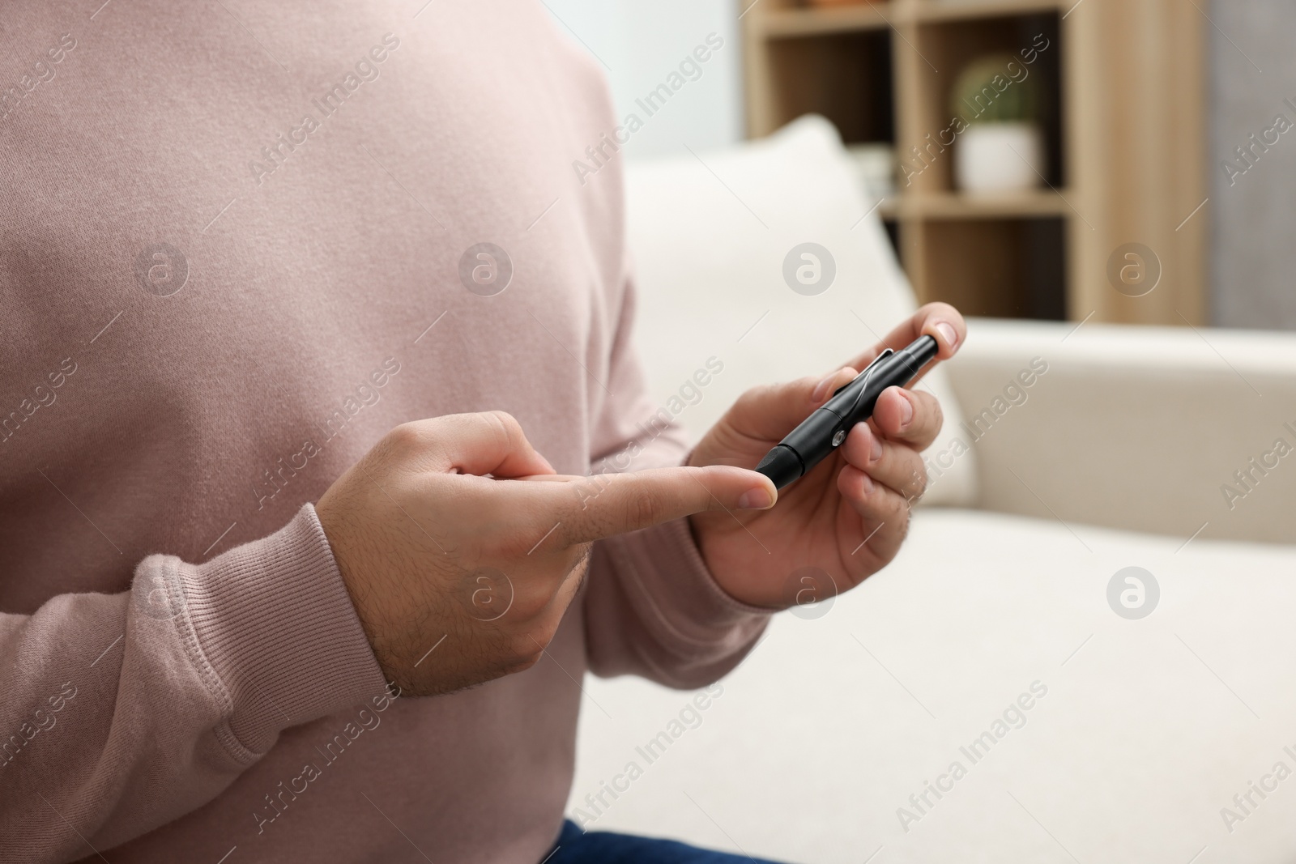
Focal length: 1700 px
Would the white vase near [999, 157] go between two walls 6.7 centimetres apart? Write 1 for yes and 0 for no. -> 0
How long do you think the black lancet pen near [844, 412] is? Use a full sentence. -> The estimated length of the black lancet pen near [844, 412] is 10.0 centimetres.
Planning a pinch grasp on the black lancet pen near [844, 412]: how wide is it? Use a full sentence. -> The estimated width of the black lancet pen near [844, 412] is 1.7 centimetres.
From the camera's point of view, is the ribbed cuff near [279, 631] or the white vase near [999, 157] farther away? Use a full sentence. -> Of the two, the white vase near [999, 157] and the ribbed cuff near [279, 631], the farther is the white vase.
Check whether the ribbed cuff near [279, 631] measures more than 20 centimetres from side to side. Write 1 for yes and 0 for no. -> 0
